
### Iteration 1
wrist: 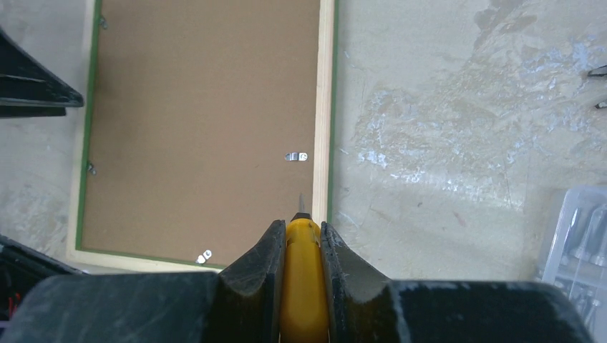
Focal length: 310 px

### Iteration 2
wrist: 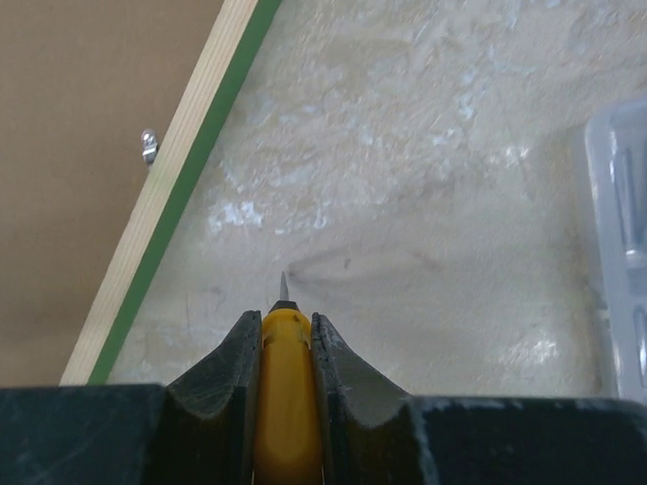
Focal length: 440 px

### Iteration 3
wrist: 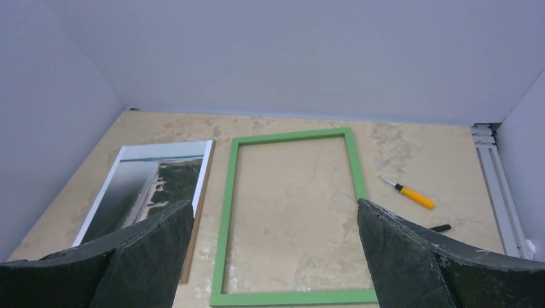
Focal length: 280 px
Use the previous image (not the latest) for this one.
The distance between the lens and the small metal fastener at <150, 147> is 0.22 m.
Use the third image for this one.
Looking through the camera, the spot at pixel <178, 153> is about 0.81 m away.
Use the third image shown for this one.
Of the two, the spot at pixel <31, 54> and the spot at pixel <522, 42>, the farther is the spot at pixel <31, 54>.
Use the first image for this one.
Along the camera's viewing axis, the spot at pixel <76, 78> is 0.42 m out.
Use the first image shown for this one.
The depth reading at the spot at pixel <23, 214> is 0.44 m.
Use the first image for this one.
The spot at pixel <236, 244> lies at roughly 0.33 m from the camera.
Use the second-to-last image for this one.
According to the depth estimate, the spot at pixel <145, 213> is 0.22 m from the camera.
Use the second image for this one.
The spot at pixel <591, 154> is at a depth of 0.19 m.
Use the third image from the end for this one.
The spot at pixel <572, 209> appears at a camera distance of 0.25 m.
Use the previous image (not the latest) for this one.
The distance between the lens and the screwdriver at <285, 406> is 0.09 m.
